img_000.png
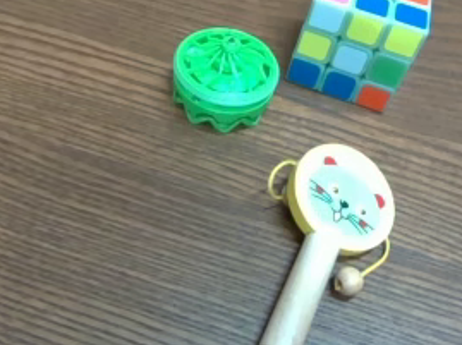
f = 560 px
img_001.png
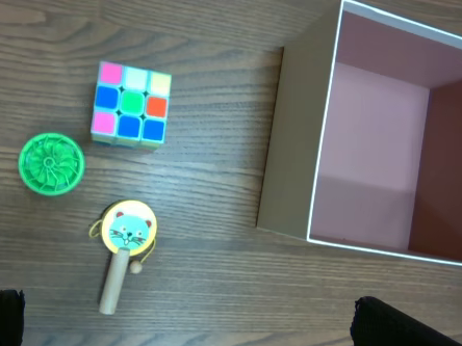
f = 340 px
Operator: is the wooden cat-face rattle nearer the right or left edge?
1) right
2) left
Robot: 2
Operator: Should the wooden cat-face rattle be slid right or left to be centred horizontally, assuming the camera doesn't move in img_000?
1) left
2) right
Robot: 1
